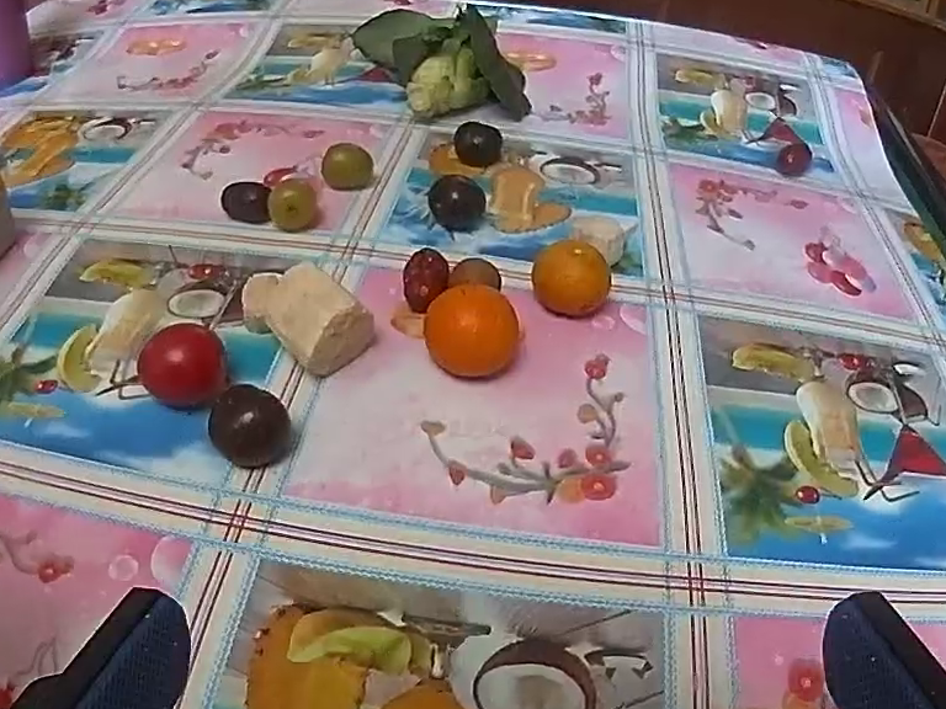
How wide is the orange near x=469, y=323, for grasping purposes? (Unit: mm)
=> About 35mm
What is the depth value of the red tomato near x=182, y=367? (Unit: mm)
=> About 242mm
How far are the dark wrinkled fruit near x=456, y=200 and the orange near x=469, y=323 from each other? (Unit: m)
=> About 0.097m
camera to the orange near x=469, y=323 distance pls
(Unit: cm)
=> About 26.7cm
